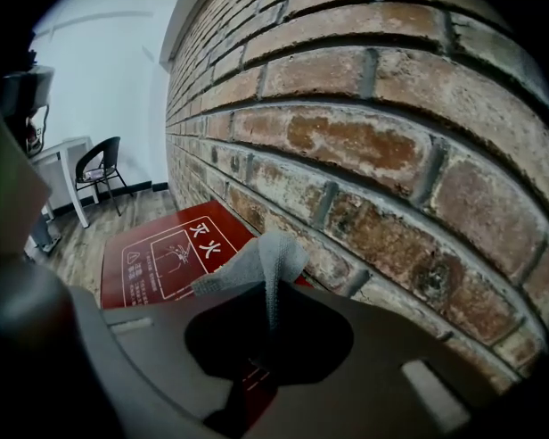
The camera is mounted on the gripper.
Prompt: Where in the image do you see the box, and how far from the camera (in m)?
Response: (163, 253), 0.123 meters

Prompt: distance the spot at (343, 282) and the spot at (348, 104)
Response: 0.157 meters

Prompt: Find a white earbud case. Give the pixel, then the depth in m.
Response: I'd need a view that shows the white earbud case, and this one doesn't.

